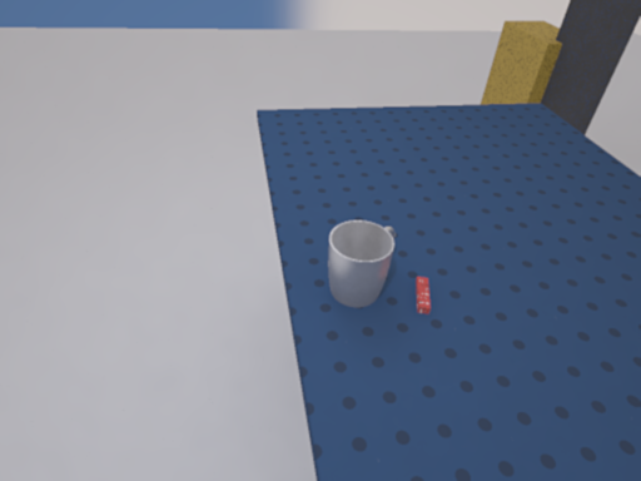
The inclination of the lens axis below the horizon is 40°.
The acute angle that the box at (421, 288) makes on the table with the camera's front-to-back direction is 5°.
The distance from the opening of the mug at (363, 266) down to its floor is 9.1 cm.
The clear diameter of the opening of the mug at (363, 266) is 8.7 cm.
